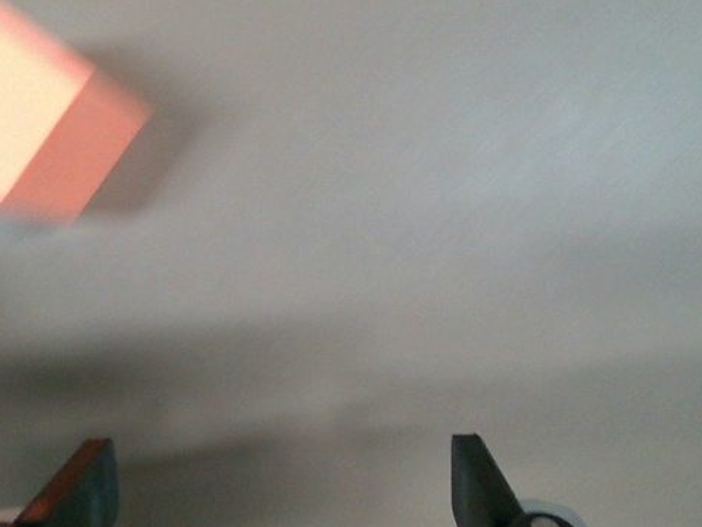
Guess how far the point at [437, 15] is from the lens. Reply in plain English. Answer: 10.1 inches or so.
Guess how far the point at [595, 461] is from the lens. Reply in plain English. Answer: 10.4 inches or so.
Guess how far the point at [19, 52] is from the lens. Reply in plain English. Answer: 7.5 inches or so.
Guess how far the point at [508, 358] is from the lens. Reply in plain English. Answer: 10.3 inches or so.
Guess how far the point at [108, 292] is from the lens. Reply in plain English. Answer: 10.2 inches or so.
